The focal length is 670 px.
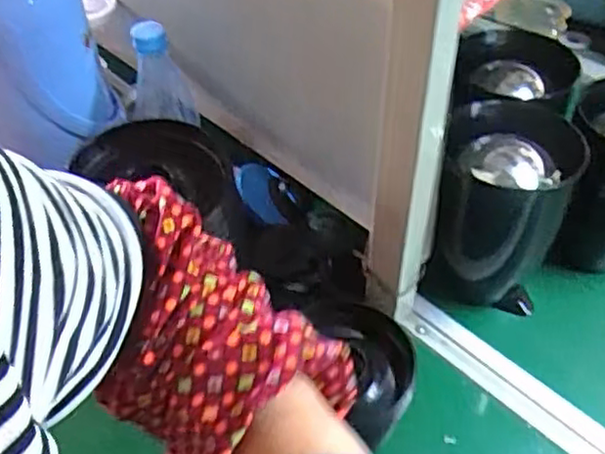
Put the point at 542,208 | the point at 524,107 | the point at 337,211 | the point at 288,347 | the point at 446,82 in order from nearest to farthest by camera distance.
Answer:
the point at 288,347
the point at 446,82
the point at 542,208
the point at 524,107
the point at 337,211

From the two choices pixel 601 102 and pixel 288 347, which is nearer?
pixel 288 347

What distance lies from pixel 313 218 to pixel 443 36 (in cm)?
31.9

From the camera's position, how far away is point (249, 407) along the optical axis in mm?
326

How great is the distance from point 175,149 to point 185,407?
30.7 cm

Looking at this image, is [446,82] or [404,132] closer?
[446,82]

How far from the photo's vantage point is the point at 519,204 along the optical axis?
0.60 metres

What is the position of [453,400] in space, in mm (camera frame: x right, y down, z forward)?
(142, 162, 626)

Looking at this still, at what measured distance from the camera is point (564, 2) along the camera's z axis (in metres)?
1.00

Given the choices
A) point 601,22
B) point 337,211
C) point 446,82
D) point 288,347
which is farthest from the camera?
point 601,22

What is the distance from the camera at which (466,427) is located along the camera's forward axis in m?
0.61

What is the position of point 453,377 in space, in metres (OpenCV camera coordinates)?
(0.145, 0.145, 0.645)

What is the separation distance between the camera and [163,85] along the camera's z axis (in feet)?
2.61

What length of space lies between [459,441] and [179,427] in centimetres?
33.6

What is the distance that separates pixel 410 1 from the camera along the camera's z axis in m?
0.50

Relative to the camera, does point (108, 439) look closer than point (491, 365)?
Yes

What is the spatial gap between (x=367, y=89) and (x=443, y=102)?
139 millimetres

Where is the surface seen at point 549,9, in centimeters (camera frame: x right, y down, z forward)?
(38.5, -33.8, 103.8)

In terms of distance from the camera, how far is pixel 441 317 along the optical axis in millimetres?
685

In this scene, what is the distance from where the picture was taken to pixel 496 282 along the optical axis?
2.249 feet

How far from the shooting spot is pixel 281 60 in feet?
2.37

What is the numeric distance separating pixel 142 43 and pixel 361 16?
0.705 feet

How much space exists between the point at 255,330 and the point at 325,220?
410mm
